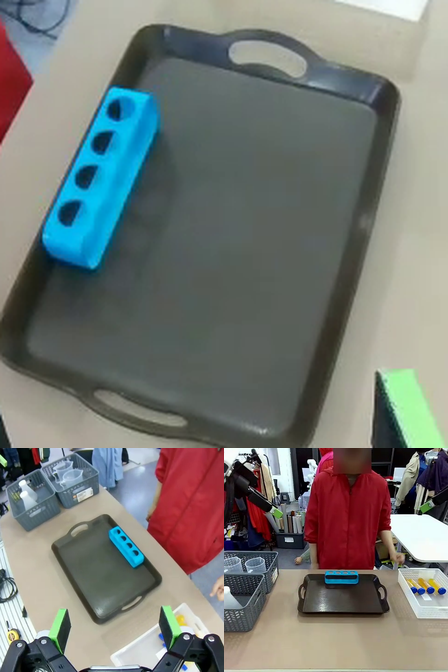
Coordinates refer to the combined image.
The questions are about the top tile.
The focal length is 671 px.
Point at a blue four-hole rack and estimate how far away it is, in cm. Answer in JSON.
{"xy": [98, 177], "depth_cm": 60.9}
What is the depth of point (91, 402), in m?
0.537
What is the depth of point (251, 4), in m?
0.730
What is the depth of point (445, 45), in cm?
67.6
